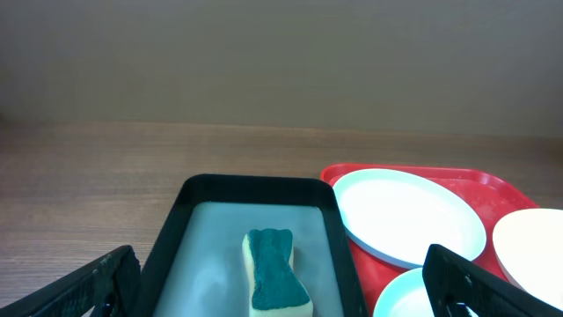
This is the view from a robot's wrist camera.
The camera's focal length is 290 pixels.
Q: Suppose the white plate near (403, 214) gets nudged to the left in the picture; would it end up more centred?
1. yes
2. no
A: 1.
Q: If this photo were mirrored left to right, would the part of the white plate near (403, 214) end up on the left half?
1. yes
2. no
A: 1.
